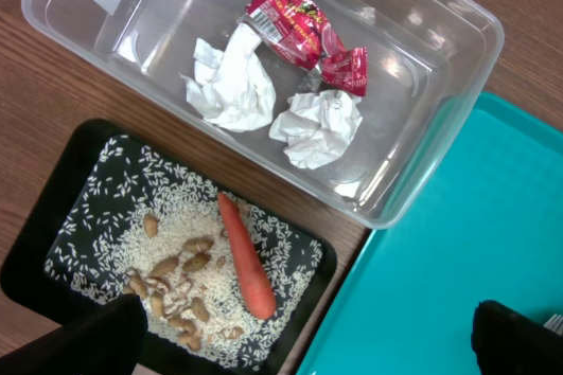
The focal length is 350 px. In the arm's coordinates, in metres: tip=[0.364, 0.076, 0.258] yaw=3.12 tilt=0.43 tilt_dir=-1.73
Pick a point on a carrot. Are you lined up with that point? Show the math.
Carrot: pixel (257, 287)
Going straight down, the gripper lands at: (295, 217)
Offset right in the image ~ -0.036 m
Offset up in the image ~ -0.065 m
Image right, in the arm's axes = (cos(yaw), sin(yaw)) = (cos(3.12), sin(3.12)) = (-1.000, 0.022)
Image up, in the arm's axes = (-sin(yaw), cos(yaw)) = (-0.022, -1.000)
Move = offset right * image right + offset up * image up = -0.036 * (-1.000, 0.022) + (-0.065) * (-0.022, -1.000) = (0.037, 0.064) m
New position = tip + move = (0.364, 0.076) + (0.037, 0.064) = (0.401, 0.140) m
Length of the move = sqrt(0.037**2 + 0.064**2) = 0.074 m
Lined up (within 0.02 m)? 0.074 >= 0.02, so no
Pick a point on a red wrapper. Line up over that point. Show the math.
Red wrapper: pixel (289, 21)
Going straight down, the gripper lands at: (295, 217)
Offset right in the image ~ -0.006 m
Offset up in the image ~ 0.185 m
Image right, in the arm's axes = (cos(yaw), sin(yaw)) = (cos(3.12), sin(3.12)) = (-1.000, 0.022)
Image up, in the arm's axes = (-sin(yaw), cos(yaw)) = (-0.022, -1.000)
Move = offset right * image right + offset up * image up = -0.006 * (-1.000, 0.022) + 0.185 * (-0.022, -1.000) = (0.002, -0.185) m
New position = tip + move = (0.364, 0.076) + (0.002, -0.185) = (0.366, -0.109) m
Length of the move = sqrt(0.002**2 + (-0.185)**2) = 0.185 m
Lined up before moving (within 0.02 m)? 0.185 >= 0.02, so no
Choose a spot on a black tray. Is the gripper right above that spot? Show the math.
Black tray: pixel (32, 289)
Going straight down, the gripper lands at: (295, 217)
Offset right in the image ~ -0.264 m
Offset up in the image ~ -0.074 m
Image right, in the arm's axes = (cos(yaw), sin(yaw)) = (cos(3.12), sin(3.12)) = (-1.000, 0.022)
Image up, in the arm's axes = (-sin(yaw), cos(yaw)) = (-0.022, -1.000)
Move = offset right * image right + offset up * image up = -0.264 * (-1.000, 0.022) + (-0.074) * (-0.022, -1.000) = (0.266, 0.068) m
New position = tip + move = (0.364, 0.076) + (0.266, 0.068) = (0.630, 0.144) m
Length of the move = sqrt(0.266**2 + 0.068**2) = 0.275 m
Lined up (within 0.02 m)? 0.275 >= 0.02, so no
